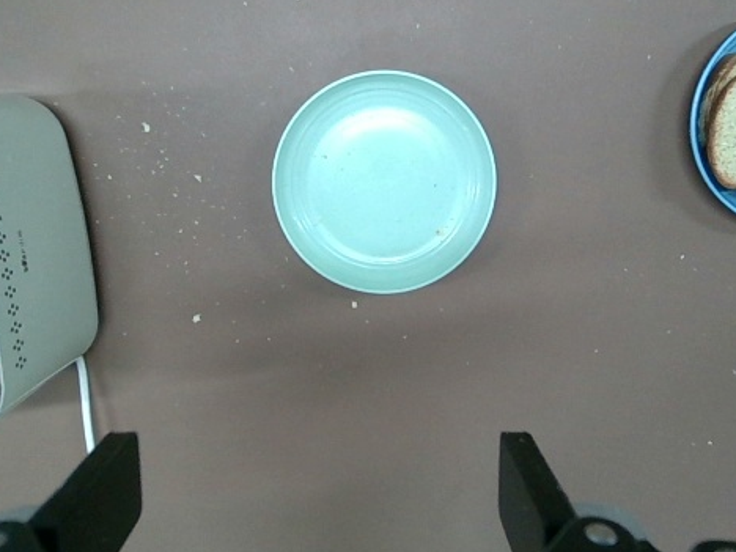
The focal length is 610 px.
[INFO] the blue plate at column 384, row 161 width, estimated: 0.196 m
[INFO] the blue plate at column 384, row 161 depth value: 0.550 m
